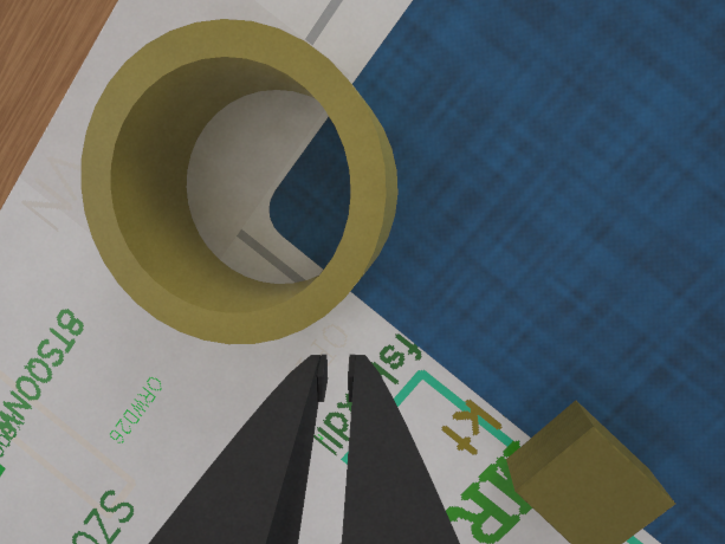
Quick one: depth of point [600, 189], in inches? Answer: Roughly 6.9 inches.
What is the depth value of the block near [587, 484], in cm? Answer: 17.1 centimeters from the camera.
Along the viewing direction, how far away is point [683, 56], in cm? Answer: About 16.5 centimeters.
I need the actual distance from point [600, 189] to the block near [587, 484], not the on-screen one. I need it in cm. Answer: They're about 10.4 centimeters apart.
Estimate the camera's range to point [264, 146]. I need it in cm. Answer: The depth is 19.0 centimeters.
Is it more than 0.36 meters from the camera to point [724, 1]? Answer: no
